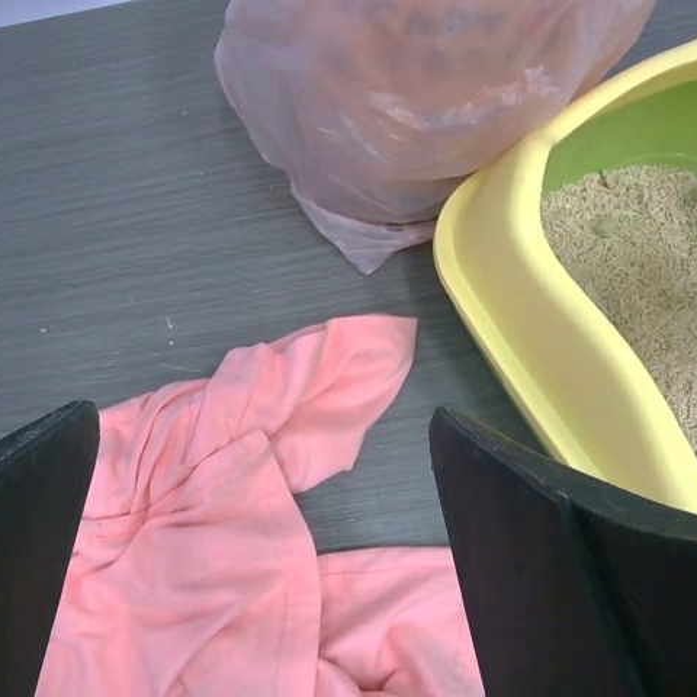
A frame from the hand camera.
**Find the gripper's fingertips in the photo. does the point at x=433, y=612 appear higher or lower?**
lower

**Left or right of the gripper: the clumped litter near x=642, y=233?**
right

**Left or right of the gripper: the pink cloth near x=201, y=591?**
left

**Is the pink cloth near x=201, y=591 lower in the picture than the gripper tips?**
yes

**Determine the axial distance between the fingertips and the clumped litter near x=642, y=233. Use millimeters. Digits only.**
270

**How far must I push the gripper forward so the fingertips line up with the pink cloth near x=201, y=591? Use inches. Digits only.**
1.1

